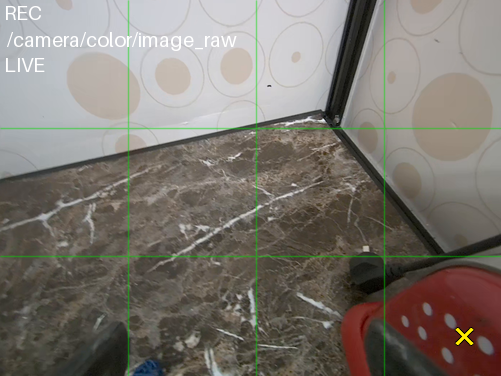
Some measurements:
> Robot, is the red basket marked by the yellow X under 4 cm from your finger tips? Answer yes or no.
no
